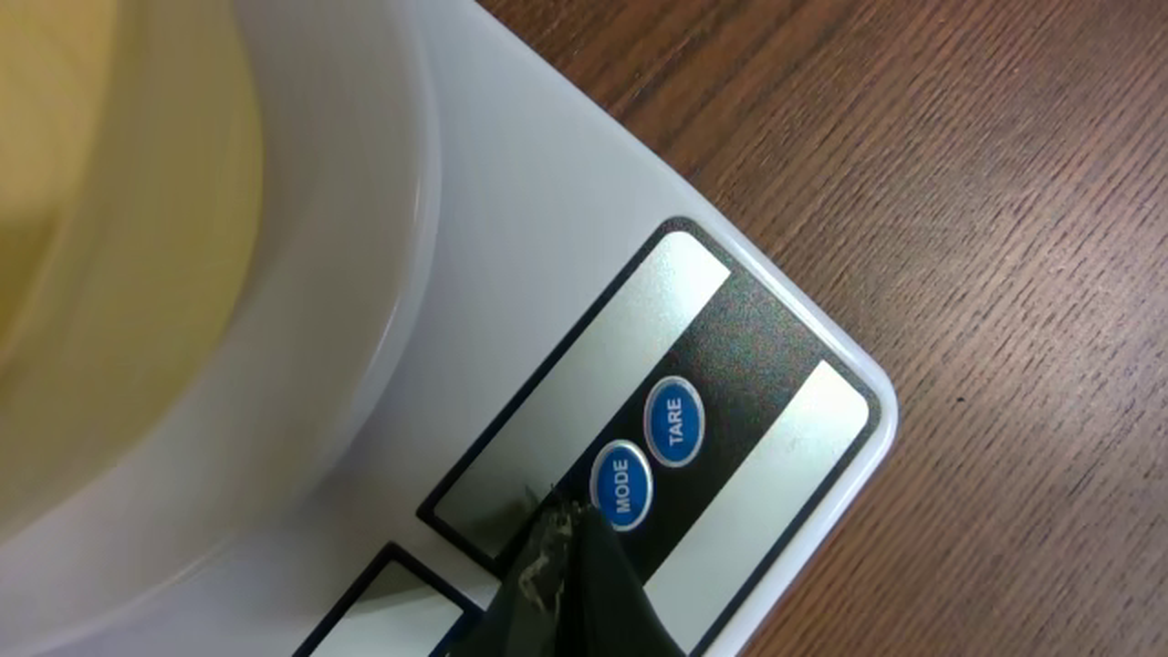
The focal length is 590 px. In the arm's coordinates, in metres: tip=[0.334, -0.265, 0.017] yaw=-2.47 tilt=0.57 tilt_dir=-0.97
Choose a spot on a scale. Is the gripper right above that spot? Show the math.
Scale: pixel (630, 376)
Where the gripper would land: (574, 508)
Gap right in the image ≈ 0.009 m
Gap up in the image ≈ 0.027 m
Image right, in the arm's axes = (cos(yaw), sin(yaw)) = (cos(-2.47), sin(-2.47)) = (-0.783, -0.622)
Image up, in the arm's axes = (-sin(yaw), cos(yaw)) = (0.622, -0.783)
Move = gap right × image right + gap up × image up = 0.009 × (-0.783, -0.622) + 0.027 × (0.622, -0.783) = (0.010, -0.027) m
Goal = tip + move = (0.334, -0.265) + (0.010, -0.027) = (0.344, -0.292) m
Length of the move = √(0.010² + (-0.027)²) = 0.029 m
Lined up (within 0.02 m)? 0.029 ≥ 0.02, so no
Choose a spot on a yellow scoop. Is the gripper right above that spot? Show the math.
Yellow scoop: pixel (132, 156)
Where the gripper would land: (574, 508)
Gap right in the image ≈ -0.066 m
Gap up in the image ≈ 0.057 m
Image right, in the arm's axes = (cos(yaw), sin(yaw)) = (cos(-2.47), sin(-2.47)) = (-0.783, -0.622)
Image up, in the arm's axes = (-sin(yaw), cos(yaw)) = (0.622, -0.783)
Move = gap right × image right + gap up × image up = -0.066 × (-0.783, -0.622) + 0.057 × (0.622, -0.783) = (0.087, -0.004) m
Goal = tip + move = (0.334, -0.265) + (0.087, -0.004) = (0.421, -0.269) m
Length of the move = √(0.087² + (-0.004)²) = 0.087 m
Lined up (within 0.02 m)? 0.087 ≥ 0.02, so no
